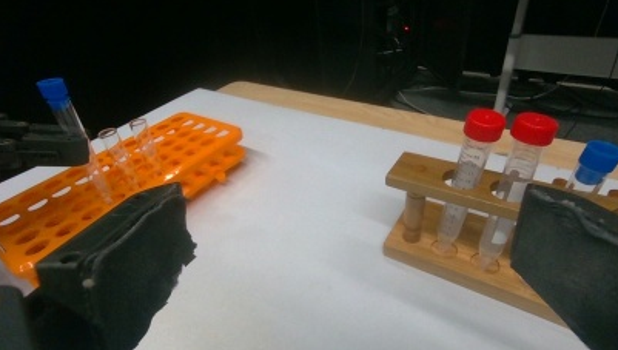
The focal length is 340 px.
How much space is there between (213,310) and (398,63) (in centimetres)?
187.1

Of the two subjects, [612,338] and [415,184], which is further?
[415,184]

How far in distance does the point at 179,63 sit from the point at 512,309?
1.369 metres

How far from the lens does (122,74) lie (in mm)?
1108

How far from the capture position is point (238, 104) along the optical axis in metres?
0.574

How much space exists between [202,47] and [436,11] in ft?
3.935

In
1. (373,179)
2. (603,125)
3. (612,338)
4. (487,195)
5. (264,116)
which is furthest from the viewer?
(603,125)

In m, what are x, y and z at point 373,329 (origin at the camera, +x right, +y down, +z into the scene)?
(0.045, 0.108, 0.232)

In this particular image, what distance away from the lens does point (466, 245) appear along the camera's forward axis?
0.849 ft

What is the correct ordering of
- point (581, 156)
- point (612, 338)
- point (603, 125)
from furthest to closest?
point (603, 125), point (581, 156), point (612, 338)

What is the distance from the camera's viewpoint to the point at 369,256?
0.929 ft

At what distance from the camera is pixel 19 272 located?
25.5 cm

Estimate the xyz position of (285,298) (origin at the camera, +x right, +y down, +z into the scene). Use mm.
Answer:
(-18, 96, 261)

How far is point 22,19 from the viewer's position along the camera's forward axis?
84.0cm

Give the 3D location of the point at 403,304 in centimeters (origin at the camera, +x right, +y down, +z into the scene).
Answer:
(6.9, 9.6, 24.4)

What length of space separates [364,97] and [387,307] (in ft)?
5.090

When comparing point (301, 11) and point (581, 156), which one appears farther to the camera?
point (301, 11)

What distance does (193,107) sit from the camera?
1.933ft

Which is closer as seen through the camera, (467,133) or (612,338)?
(612,338)

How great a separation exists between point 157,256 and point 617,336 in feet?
0.308

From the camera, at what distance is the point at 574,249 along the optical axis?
0.227 feet

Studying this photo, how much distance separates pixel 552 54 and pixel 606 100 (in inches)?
19.82

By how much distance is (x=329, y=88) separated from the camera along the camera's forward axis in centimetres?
167.1
